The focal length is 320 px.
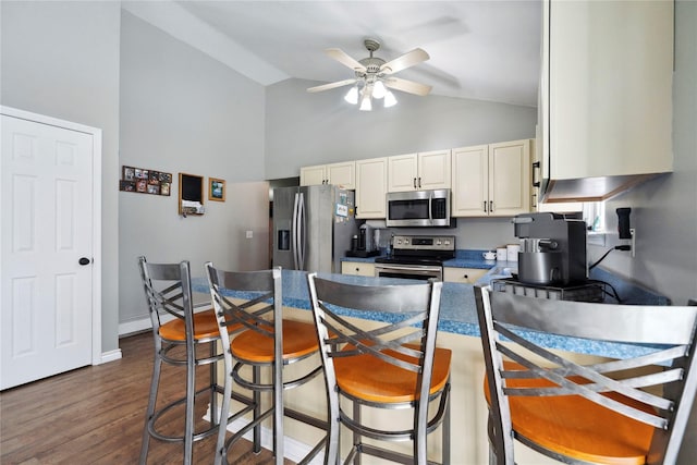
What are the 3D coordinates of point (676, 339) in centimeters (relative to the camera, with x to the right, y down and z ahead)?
(59, 19, 57)

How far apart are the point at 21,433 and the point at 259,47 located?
4.22 m

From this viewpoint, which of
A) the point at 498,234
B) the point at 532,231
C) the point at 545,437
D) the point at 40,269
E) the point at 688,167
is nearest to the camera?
the point at 545,437

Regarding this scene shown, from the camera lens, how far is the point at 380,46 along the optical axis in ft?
9.91

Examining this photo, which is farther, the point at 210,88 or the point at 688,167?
the point at 210,88

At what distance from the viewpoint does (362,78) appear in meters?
3.01

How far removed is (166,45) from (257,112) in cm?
158

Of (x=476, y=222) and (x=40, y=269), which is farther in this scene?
(x=476, y=222)

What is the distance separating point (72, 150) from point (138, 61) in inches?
66.2

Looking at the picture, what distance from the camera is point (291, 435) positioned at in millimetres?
1714

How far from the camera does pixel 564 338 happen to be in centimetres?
85

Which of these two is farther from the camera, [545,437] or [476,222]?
[476,222]

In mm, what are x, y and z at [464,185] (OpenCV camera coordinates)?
(1291, -521, 3508)

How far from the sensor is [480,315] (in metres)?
0.72

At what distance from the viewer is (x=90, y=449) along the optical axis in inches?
69.1

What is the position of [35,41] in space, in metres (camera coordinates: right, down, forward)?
(-2.56, -1.56, 2.58)

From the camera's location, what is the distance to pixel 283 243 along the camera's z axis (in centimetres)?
415

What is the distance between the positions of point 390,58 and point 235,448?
11.7ft

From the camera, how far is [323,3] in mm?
2580

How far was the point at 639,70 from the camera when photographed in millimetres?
1036

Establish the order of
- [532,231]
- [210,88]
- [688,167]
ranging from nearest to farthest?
1. [688,167]
2. [532,231]
3. [210,88]

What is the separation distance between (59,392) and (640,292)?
3650 mm

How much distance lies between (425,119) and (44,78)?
150 inches
